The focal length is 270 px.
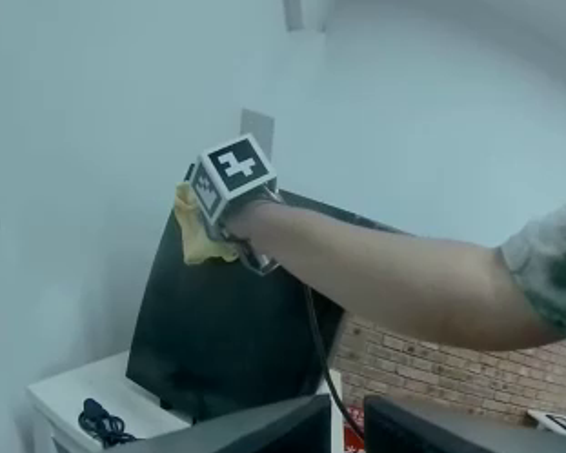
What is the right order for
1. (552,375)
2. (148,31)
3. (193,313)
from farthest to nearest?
(552,375) → (148,31) → (193,313)

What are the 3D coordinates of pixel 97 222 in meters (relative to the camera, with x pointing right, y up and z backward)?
(-0.447, 0.016, -0.633)

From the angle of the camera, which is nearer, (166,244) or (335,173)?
(166,244)

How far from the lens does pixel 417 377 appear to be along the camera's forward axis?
1.140 meters

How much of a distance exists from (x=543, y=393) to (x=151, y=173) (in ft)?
7.011

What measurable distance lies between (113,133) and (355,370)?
1335 mm

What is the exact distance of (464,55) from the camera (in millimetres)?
1220

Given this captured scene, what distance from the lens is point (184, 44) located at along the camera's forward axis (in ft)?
2.371

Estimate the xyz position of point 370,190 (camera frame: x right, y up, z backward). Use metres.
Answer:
(0.389, 0.171, -1.198)

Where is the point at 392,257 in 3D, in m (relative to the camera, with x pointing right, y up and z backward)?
(0.089, -0.025, -0.210)

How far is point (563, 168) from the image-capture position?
100.1cm

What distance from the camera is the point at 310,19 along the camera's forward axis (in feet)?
3.989

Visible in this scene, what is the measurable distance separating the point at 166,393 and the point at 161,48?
0.795 m

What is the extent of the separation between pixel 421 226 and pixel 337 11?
4.464 feet

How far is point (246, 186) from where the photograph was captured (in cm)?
31.2

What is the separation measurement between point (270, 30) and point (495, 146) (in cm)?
120.8

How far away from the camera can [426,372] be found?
1135 millimetres

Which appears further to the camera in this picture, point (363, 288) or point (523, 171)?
point (523, 171)

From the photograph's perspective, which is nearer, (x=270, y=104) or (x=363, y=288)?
(x=363, y=288)

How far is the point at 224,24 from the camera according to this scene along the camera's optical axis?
83.2cm

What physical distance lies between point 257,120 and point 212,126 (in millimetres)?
232

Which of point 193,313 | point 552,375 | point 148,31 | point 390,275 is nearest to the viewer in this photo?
point 390,275

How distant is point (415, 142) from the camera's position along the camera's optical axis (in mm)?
1182
